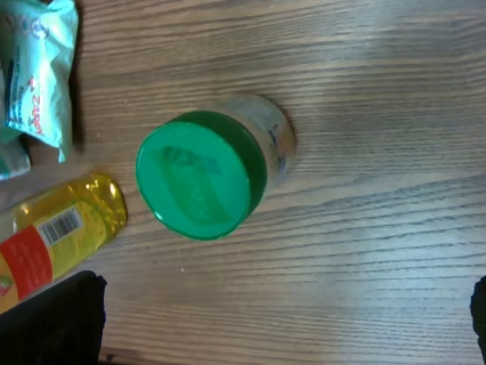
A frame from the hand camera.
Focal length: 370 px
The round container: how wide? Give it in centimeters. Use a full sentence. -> The round container is roughly 5.8 centimeters across.
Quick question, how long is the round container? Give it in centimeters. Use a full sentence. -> The longest visible dimension of the round container is 9.6 centimeters.
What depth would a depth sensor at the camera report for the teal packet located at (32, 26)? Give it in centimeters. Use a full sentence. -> From the viewpoint of this photo, the teal packet located at (32, 26) is 25.2 centimeters away.
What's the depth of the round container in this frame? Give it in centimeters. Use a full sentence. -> By my estimate, the round container is 17.8 centimeters from the camera.
